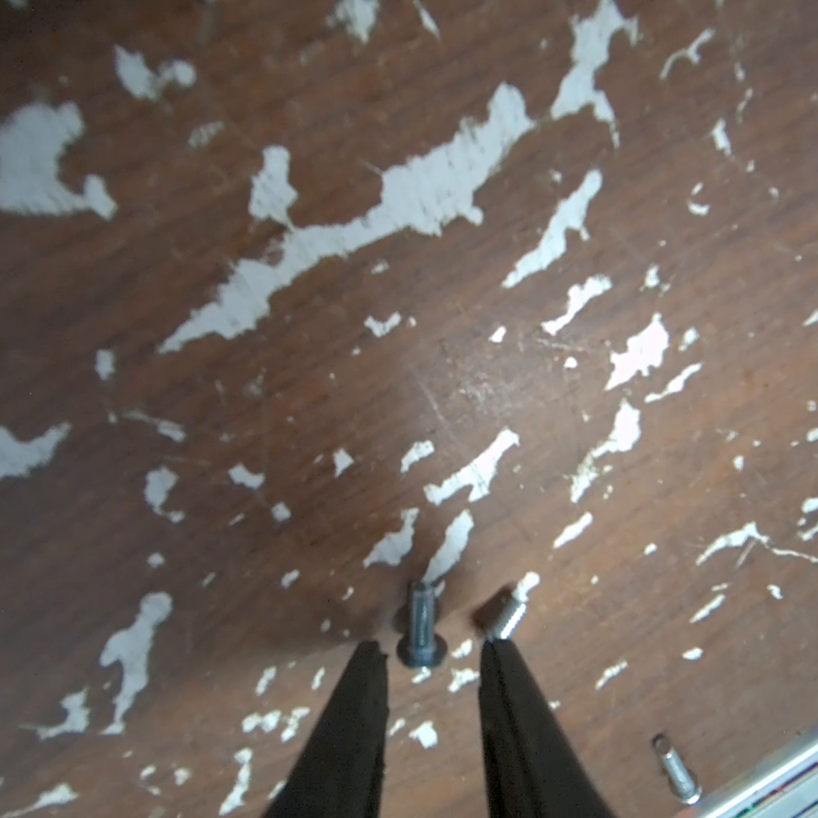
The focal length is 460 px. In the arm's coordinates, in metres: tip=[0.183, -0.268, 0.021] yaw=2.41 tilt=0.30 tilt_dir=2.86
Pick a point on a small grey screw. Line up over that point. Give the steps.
Small grey screw: pixel (424, 649)
Where the gripper would land: (422, 646)
Gap right in the image ≈ 0.001 m
Gap up in the image ≈ -0.001 m
Image right, in the arm's axes = (cos(yaw), sin(yaw)) = (cos(2.41), sin(2.41)) = (-0.744, 0.668)
Image up, in the arm's axes = (-sin(yaw), cos(yaw)) = (-0.668, -0.744)
Move = gap right × image right + gap up × image up = 0.001 × (-0.744, 0.668) + (-0.001) × (-0.668, -0.744) = (0.000, 0.001) m
Target = tip + move = (0.183, -0.268) + (0.000, 0.001) = (0.183, -0.267) m
Length of the move = √(0.000² + 0.001²) = 0.001 m
Already lined up (within 0.02 m)? 0.001 < 0.02, so yes
